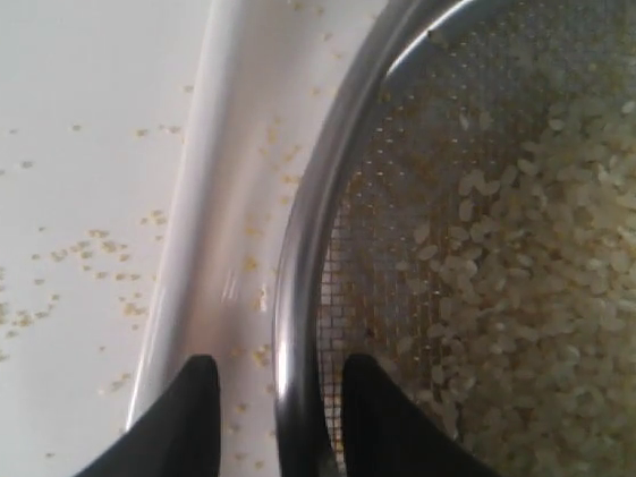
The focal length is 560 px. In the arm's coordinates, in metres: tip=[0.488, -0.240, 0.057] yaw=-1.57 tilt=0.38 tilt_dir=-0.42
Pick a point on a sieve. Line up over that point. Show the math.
Sieve: pixel (440, 68)
Where the gripper would land: (263, 370)
Offset right in the picture ≈ 0.038 m
Offset up in the picture ≈ 0.074 m
Picture right, in the arm's axes = (cos(yaw), sin(yaw)) = (cos(-1.57), sin(-1.57)) = (0.001, -1.000)
Picture up, in the arm's axes = (-sin(yaw), cos(yaw)) = (1.000, 0.001)
Move = offset right · picture right + offset up · picture up = 0.038 · (0.001, -1.000) + 0.074 · (1.000, 0.001) = (0.074, -0.038) m
Target = tip + move = (0.488, -0.240) + (0.074, -0.038) = (0.562, -0.278) m
Distance to move = √(0.074² + (-0.038)²) = 0.083 m
Lined up to begin with (within 0.02 m)? 0.083 ≥ 0.02, so no
